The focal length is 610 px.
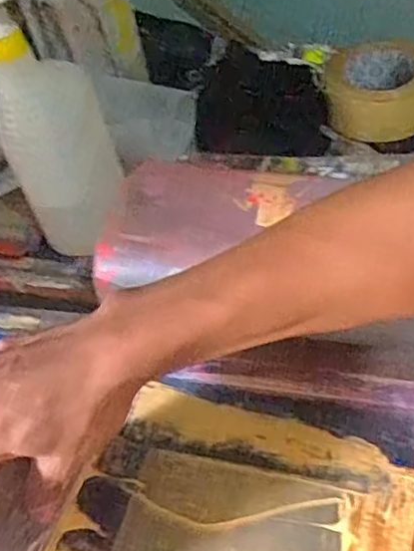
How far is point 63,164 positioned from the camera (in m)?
0.514

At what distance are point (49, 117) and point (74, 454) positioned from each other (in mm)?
287

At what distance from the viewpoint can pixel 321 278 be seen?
0.964 feet

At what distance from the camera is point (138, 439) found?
456mm

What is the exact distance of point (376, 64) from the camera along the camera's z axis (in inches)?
25.48

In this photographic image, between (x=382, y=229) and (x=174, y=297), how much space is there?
0.360 feet

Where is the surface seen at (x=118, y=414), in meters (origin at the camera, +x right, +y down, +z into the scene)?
(-0.044, 0.070, 0.318)

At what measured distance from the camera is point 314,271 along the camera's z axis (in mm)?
293

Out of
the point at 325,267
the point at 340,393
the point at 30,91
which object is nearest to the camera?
the point at 325,267

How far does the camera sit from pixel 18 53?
0.454 metres

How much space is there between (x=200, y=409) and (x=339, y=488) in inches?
4.68

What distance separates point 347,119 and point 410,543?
0.421 meters

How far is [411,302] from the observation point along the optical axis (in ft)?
0.961

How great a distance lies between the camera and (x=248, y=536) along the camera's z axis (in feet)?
1.298

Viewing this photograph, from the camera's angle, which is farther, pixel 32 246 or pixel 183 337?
pixel 32 246

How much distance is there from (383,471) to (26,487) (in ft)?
0.729

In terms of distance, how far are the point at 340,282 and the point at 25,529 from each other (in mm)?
230

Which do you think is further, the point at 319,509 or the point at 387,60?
the point at 387,60

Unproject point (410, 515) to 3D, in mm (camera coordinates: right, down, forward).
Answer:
(130, 153, 380)

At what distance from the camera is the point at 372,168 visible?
1.877 feet

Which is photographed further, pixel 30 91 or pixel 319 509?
pixel 30 91

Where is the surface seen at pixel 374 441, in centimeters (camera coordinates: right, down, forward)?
(11.7, 11.6, 41.9)

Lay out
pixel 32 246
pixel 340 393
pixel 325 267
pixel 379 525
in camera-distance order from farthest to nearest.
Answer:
1. pixel 32 246
2. pixel 340 393
3. pixel 379 525
4. pixel 325 267
